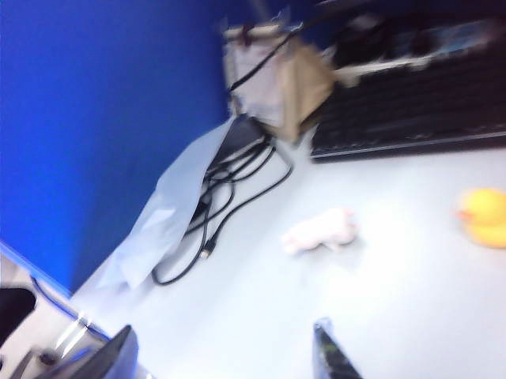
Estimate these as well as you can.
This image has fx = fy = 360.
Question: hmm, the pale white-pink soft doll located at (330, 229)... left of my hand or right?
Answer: Right.

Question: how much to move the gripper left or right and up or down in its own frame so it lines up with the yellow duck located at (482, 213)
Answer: Right by 17.2 centimeters; down by 7.4 centimeters.

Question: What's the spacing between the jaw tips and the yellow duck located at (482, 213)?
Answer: Approx. 24.5 centimeters.

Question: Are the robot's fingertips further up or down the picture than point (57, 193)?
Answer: Down.

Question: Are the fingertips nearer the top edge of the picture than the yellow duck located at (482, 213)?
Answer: No.

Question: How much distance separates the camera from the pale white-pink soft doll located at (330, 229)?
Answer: Approx. 34.5 centimeters.

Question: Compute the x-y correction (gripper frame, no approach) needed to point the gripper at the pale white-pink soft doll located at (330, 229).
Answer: Right by 7.5 centimeters; down by 13.2 centimeters.

